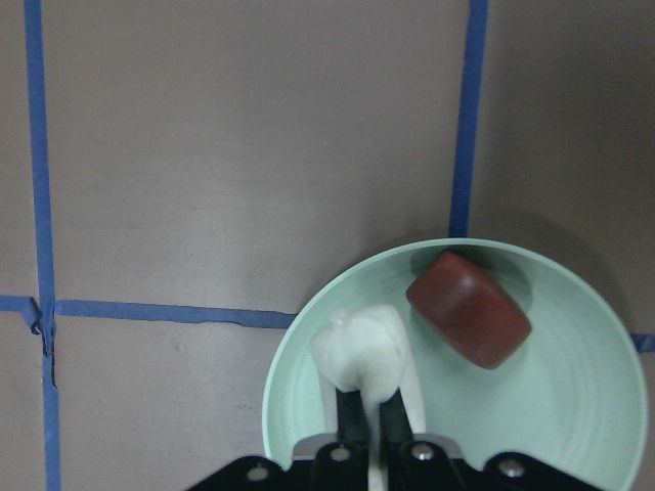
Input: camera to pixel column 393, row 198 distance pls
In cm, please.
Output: 25.9 centimetres, roughly.
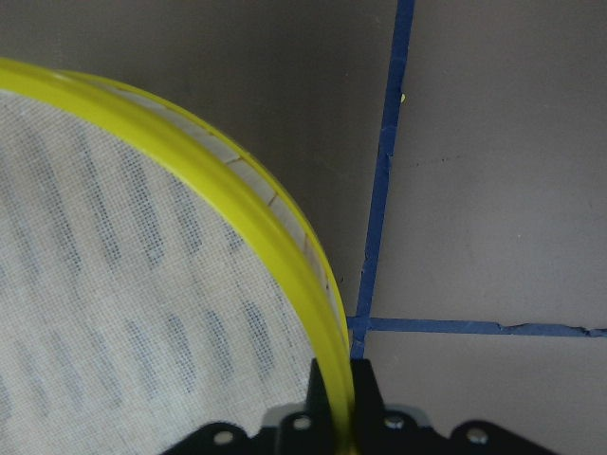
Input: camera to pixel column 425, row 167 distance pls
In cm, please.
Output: 28.0 centimetres, roughly.
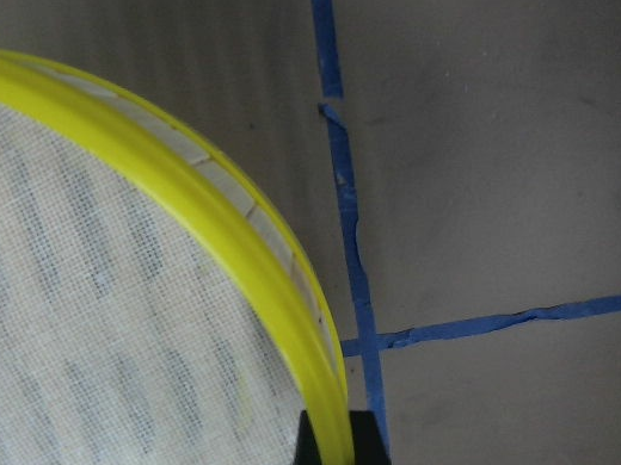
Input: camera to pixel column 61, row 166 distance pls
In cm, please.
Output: 13.5 centimetres, roughly.
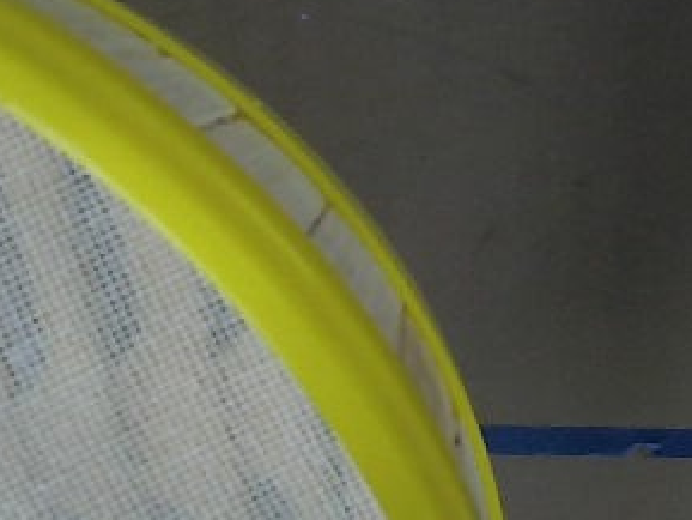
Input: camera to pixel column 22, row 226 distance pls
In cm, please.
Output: 13.9 centimetres, roughly.
